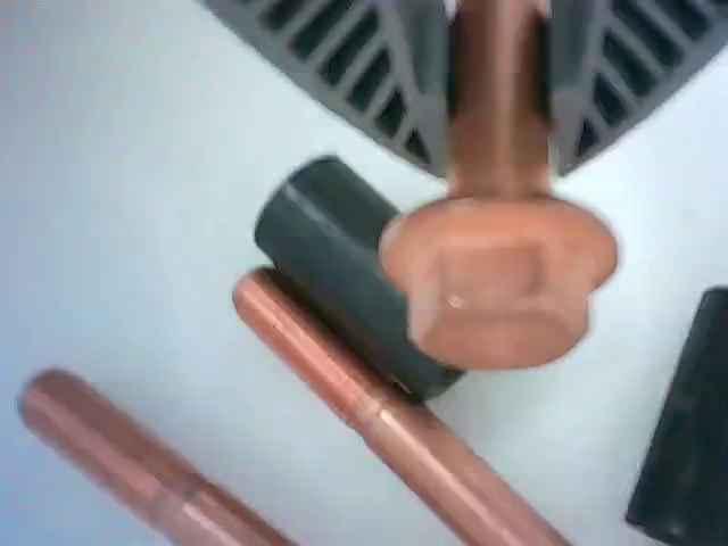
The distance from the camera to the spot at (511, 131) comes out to 8 centimeters.
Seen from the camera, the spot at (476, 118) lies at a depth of 8 centimeters.
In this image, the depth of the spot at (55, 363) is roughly 19 centimeters.
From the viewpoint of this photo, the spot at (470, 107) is 8 centimeters away.
